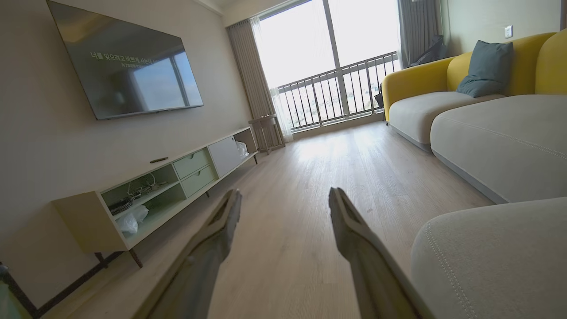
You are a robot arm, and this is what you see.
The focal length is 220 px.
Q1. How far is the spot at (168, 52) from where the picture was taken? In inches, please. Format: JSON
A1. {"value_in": 74.9}

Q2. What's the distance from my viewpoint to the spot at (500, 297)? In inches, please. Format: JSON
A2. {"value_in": 10.5}

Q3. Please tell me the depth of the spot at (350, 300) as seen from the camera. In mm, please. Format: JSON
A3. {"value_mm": 674}

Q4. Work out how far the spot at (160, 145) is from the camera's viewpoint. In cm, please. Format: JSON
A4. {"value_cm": 173.9}

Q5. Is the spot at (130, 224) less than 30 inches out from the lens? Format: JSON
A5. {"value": false}

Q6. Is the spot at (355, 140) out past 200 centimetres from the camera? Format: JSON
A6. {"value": true}

